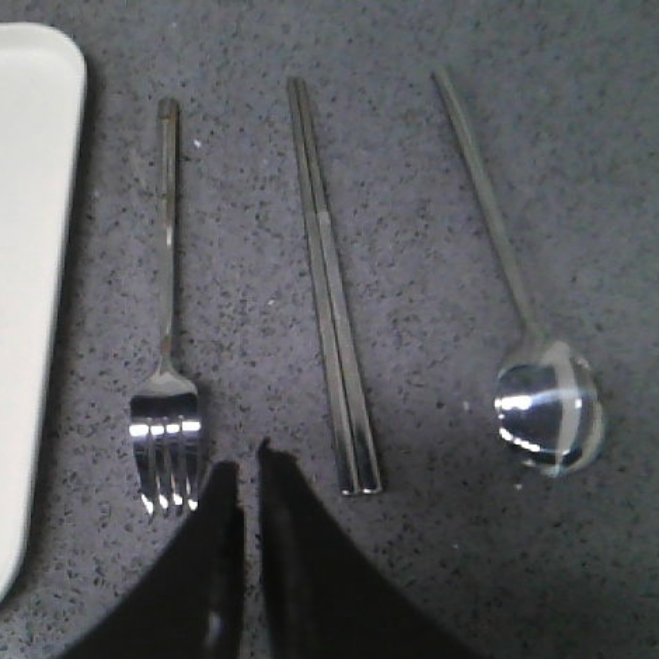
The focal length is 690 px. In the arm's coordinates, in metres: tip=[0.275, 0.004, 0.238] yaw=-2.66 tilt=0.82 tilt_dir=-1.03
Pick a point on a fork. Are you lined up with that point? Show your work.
Fork: at (164, 419)
Spot straight below the gripper: (283, 586)
Error right in the image ≈ -0.038 m
Error up in the image ≈ 0.053 m
Image right, in the arm's axes = (cos(yaw), sin(yaw)) = (cos(-2.66), sin(-2.66)) = (-0.886, -0.463)
Image up, in the arm's axes = (-sin(yaw), cos(yaw)) = (0.463, -0.886)
Move = error right × image right + error up × image up = -0.038 × (-0.886, -0.463) + 0.053 × (0.463, -0.886) = (0.058, -0.029) m
Target = tip + move = (0.275, 0.004) + (0.058, -0.029) = (0.333, -0.025) m
Distance to move = √(0.058² + (-0.029)²) = 0.065 m
Lined up (within 0.02 m)? 0.065 ≥ 0.02, so no
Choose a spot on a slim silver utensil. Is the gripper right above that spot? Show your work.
Slim silver utensil: at (354, 445)
Spot straight below the gripper: (283, 586)
Error right in the image ≈ 0.027 m
Error up in the image ≈ 0.046 m
Image right, in the arm's axes = (cos(yaw), sin(yaw)) = (cos(-2.66), sin(-2.66)) = (-0.886, -0.463)
Image up, in the arm's axes = (-sin(yaw), cos(yaw)) = (0.463, -0.886)
Move = error right × image right + error up × image up = 0.027 × (-0.886, -0.463) + 0.046 × (0.463, -0.886) = (-0.003, -0.053) m
Target = tip + move = (0.275, 0.004) + (-0.003, -0.053) = (0.272, -0.049) m
Distance to move = √((-0.003)² + (-0.053)²) = 0.053 m
Lined up (within 0.02 m)? 0.053 ≥ 0.02, so no
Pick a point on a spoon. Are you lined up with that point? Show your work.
Spoon: at (550, 414)
Spot straight below the gripper: (283, 586)
Error right in the image ≈ 0.095 m
Error up in the image ≈ 0.054 m
Image right, in the arm's axes = (cos(yaw), sin(yaw)) = (cos(-2.66), sin(-2.66)) = (-0.886, -0.463)
Image up, in the arm's axes = (-sin(yaw), cos(yaw)) = (0.463, -0.886)
Move = error right × image right + error up × image up = 0.095 × (-0.886, -0.463) + 0.054 × (0.463, -0.886) = (-0.059, -0.092) m
Target = tip + move = (0.275, 0.004) + (-0.059, -0.092) = (0.216, -0.088) m
Distance to move = √((-0.059)² + (-0.092)²) = 0.109 m
Lined up (within 0.02 m)? 0.109 ≥ 0.02, so no
